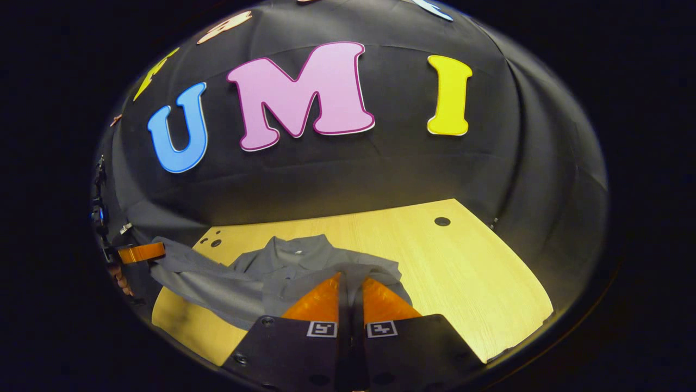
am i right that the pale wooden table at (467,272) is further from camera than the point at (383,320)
Yes.
